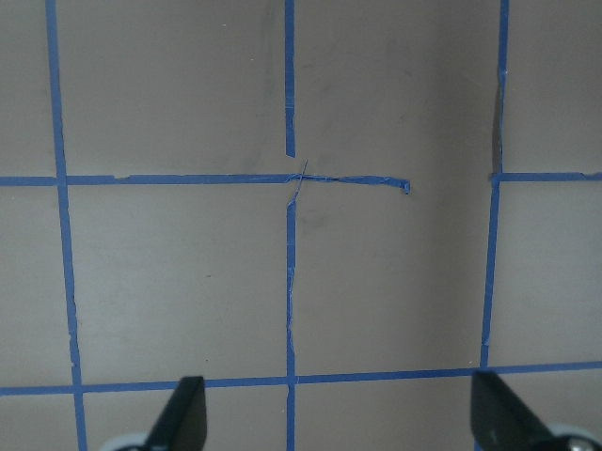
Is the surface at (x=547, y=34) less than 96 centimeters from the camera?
yes
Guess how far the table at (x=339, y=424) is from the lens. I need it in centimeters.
52.8 centimeters
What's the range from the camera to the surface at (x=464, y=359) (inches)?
20.9 inches
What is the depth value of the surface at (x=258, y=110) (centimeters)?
47.2 centimeters
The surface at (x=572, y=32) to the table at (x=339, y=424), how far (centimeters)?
53.0 centimeters
